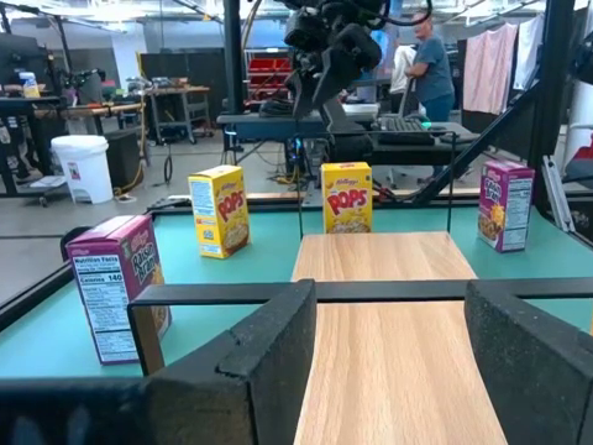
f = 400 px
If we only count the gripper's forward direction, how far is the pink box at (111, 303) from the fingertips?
~8.1 in.
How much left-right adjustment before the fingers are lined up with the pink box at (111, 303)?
8.8 in to the left.
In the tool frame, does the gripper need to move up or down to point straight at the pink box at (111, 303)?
Down.
